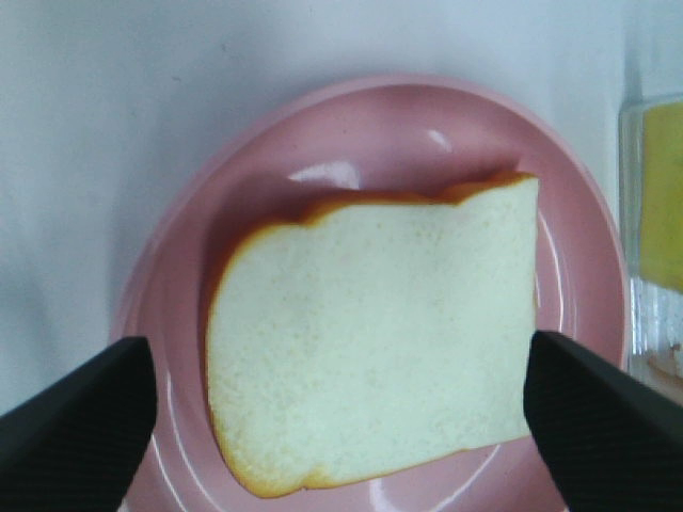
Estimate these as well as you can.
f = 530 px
Operator: With the spot at pixel x=617, y=444 as zero, what's the depth of the slice located at x=374, y=341, in centimeters? Tell me briefly.
Robot: That's about 9.8 centimeters.
Operator: Does the spot at pixel x=56, y=251 appear deeper in the image than the spot at pixel x=553, y=114?
Robot: No
Operator: What's the distance to the spot at pixel x=326, y=479 from the camera position, in centimeters? Tell me briefly.
Robot: Maybe 18.7 centimeters.
